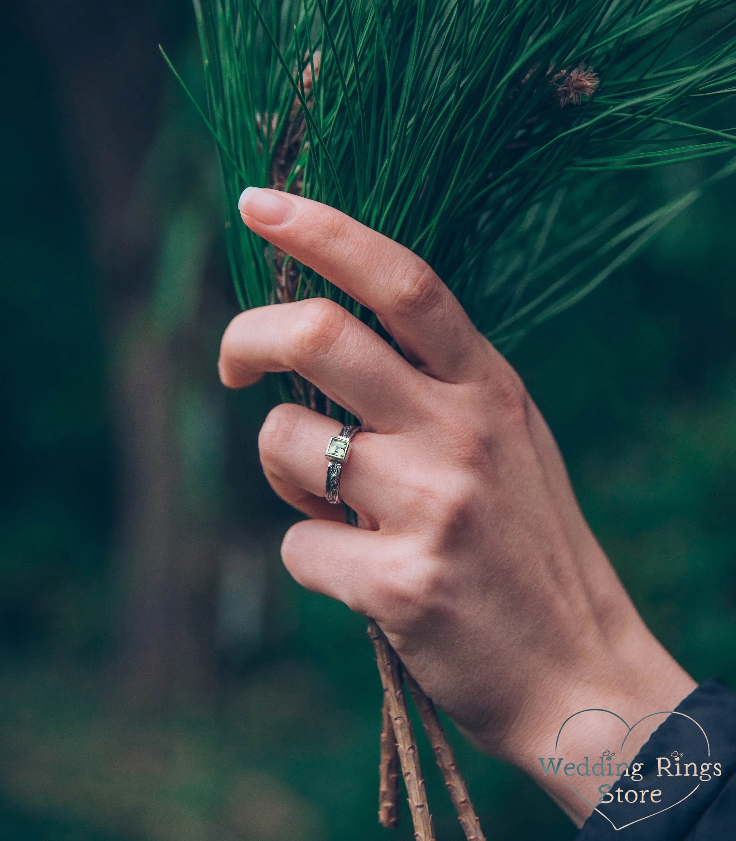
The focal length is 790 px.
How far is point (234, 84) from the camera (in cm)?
19.7
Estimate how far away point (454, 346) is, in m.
0.188
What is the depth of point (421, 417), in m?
0.185
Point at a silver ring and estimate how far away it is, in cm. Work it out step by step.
Location: (337, 461)
Endpoints: (328, 501), (345, 426)
Size in pixels = √((345 − 328)² + (501 − 426)²) = 77 px
Real size ≈ 1.8 cm
Depth = focal length × real size / size in pixels = 790 × 1.8 / 77 = 18.5 cm
